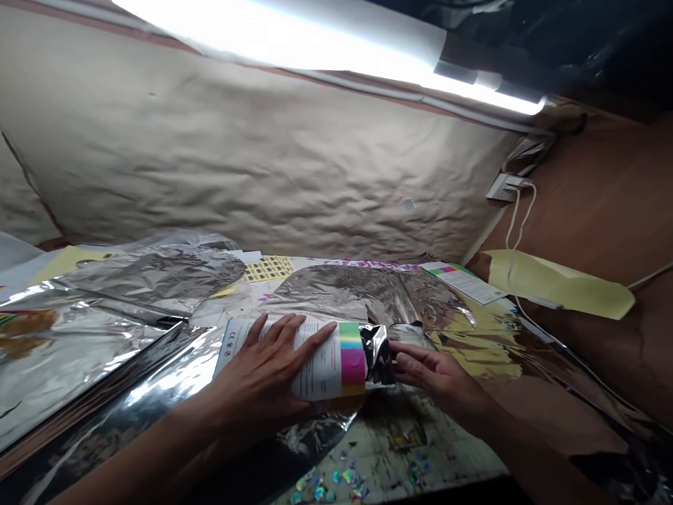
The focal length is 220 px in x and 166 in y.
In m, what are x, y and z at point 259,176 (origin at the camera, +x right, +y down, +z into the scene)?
(-0.180, -0.236, 0.525)

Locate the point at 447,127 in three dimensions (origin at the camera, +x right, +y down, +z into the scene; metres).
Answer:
(0.256, -0.381, 0.491)

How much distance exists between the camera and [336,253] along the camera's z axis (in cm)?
70.8

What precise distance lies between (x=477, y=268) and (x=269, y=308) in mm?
702

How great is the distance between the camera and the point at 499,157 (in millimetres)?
559

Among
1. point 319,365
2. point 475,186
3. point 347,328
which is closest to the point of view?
point 319,365

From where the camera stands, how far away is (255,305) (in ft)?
1.539

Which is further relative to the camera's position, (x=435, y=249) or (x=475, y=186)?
(x=435, y=249)

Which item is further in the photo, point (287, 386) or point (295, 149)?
point (295, 149)

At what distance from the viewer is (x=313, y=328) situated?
340 mm

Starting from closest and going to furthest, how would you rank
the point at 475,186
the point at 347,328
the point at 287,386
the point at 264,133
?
the point at 287,386, the point at 347,328, the point at 264,133, the point at 475,186

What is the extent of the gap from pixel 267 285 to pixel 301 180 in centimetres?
34.7

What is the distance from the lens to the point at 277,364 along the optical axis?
0.267 metres

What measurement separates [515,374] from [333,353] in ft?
1.204

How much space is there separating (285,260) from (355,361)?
453 millimetres

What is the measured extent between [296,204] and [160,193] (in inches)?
12.31

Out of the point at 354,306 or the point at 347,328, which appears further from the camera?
the point at 354,306

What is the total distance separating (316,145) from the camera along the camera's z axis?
1.606ft

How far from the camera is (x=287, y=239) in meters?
0.655

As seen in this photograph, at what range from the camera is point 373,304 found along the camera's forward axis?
528 millimetres

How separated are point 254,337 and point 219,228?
0.437 meters

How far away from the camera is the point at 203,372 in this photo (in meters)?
0.331

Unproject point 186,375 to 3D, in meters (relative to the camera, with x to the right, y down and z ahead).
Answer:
(-0.209, 0.229, 0.318)
